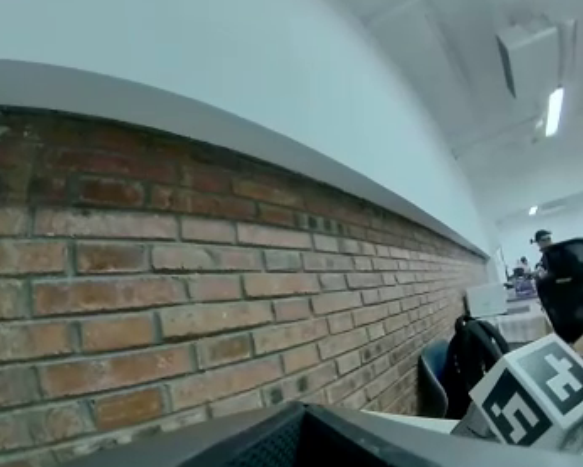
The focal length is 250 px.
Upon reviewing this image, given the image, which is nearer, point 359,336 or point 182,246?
point 182,246

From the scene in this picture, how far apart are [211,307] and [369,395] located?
1.871 feet

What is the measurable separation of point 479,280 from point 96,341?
3.762 meters

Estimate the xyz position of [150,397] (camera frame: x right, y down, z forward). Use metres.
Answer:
(-0.224, 0.246, 0.316)

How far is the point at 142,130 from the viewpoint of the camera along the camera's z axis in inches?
18.58

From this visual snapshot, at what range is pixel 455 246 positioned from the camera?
2143mm

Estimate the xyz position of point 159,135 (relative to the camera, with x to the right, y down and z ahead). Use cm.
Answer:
(-27.0, -20.9, 49.7)

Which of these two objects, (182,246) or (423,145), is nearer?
(182,246)

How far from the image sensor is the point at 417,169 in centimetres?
123.8

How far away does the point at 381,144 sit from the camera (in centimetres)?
94.2

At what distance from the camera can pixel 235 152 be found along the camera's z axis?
625 mm

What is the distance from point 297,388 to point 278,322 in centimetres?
15.9

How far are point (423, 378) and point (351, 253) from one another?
0.637m

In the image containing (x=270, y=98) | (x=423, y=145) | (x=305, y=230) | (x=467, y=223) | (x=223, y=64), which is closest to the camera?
(x=223, y=64)

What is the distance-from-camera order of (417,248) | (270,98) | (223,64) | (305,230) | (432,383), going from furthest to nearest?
(417,248) > (432,383) > (305,230) > (270,98) > (223,64)

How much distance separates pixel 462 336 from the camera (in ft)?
2.749

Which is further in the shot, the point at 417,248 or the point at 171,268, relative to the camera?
the point at 417,248

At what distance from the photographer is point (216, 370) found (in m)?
0.405

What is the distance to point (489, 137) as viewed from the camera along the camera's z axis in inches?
119.87

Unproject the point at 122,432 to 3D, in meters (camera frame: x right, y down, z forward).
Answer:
(-0.258, 0.281, 0.265)

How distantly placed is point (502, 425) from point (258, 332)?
1.450 feet

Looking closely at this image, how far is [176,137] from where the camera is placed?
0.524 meters

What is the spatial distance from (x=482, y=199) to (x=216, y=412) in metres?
5.177
